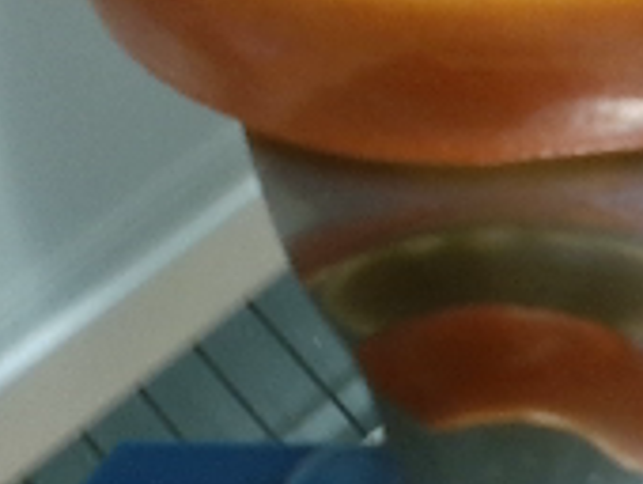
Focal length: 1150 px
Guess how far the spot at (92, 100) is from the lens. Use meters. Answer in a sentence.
Seen from the camera, the spot at (92, 100) lies at a depth of 0.202 m.
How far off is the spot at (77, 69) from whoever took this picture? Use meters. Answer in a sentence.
The spot at (77, 69) appears at a camera distance of 0.205 m.
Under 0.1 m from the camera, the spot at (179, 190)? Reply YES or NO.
NO
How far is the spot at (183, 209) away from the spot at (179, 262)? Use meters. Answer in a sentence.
The straight-line distance between the spot at (183, 209) and the spot at (179, 262) is 0.009 m.
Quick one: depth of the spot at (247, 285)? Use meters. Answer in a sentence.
The distance from the camera to the spot at (247, 285) comes out to 0.207 m.
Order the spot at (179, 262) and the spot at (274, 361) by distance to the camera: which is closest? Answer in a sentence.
Between the spot at (274, 361) and the spot at (179, 262), the nearer to the camera turns out to be the spot at (179, 262).
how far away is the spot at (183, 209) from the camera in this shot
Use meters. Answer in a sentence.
In this image, the depth of the spot at (183, 209) is roughly 0.195 m.
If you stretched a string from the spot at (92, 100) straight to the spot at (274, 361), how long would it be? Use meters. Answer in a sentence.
The direct distance between the spot at (92, 100) and the spot at (274, 361) works out to 0.113 m.
